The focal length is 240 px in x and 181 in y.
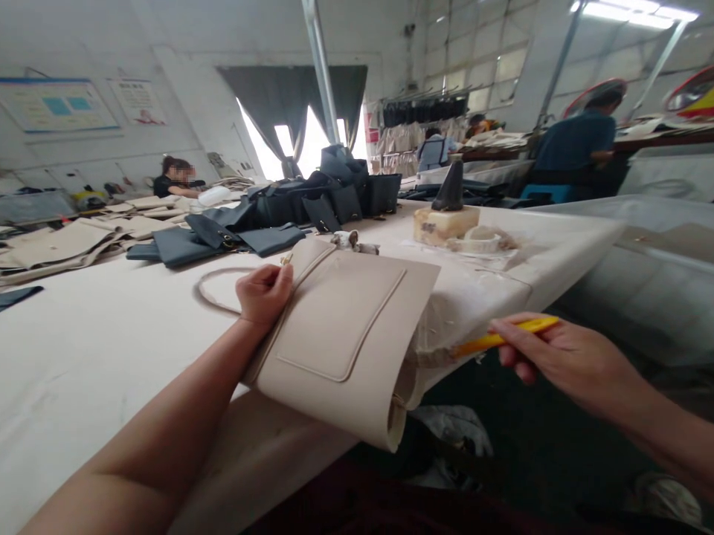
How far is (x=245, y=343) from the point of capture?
0.831 ft

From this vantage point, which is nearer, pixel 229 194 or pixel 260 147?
pixel 229 194

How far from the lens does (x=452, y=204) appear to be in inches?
23.39

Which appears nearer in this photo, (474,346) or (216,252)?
(474,346)

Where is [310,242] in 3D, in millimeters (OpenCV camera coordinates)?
(-83, -59, 406)

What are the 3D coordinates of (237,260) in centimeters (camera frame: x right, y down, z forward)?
(-37.8, -3.1, 70.5)

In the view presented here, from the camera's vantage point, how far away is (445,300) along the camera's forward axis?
433 millimetres

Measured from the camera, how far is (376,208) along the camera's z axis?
0.96 meters

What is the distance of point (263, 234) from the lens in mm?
781

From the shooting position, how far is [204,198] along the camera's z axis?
148.2cm

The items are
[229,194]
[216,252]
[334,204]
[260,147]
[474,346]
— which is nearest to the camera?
[474,346]

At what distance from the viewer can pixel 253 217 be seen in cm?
95.2

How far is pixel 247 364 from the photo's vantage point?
26.4 centimetres

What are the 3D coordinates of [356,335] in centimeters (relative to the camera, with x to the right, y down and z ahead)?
(-0.1, 8.2, 21.3)

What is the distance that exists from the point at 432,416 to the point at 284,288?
97.6cm

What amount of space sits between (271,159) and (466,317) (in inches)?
298.98

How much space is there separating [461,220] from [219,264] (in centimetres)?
69.3

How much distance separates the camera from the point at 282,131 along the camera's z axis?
6.07 metres

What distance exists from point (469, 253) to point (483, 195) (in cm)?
85.5

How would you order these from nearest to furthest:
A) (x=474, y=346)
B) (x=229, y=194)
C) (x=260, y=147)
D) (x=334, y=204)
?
(x=474, y=346) → (x=334, y=204) → (x=229, y=194) → (x=260, y=147)

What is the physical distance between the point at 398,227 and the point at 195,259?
0.70 meters

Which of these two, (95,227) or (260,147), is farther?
(260,147)

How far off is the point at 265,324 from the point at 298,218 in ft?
2.75
